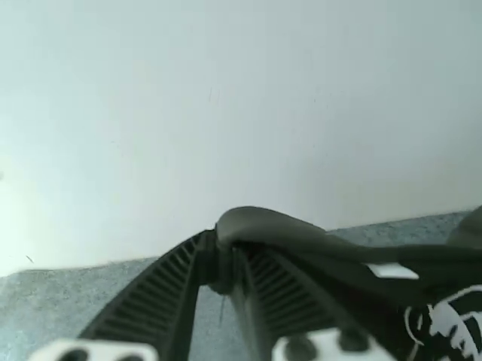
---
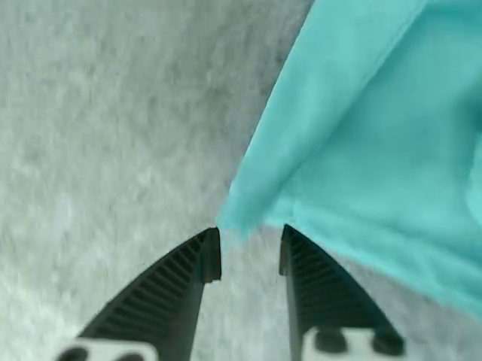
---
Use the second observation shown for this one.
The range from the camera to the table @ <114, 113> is 18 centimeters.
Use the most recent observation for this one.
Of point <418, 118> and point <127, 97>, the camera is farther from point <127, 97>.
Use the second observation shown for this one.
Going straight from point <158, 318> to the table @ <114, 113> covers 13 centimeters.
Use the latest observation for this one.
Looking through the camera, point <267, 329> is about 18 centimeters away.
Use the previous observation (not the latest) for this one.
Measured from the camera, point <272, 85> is 32 centimeters away.
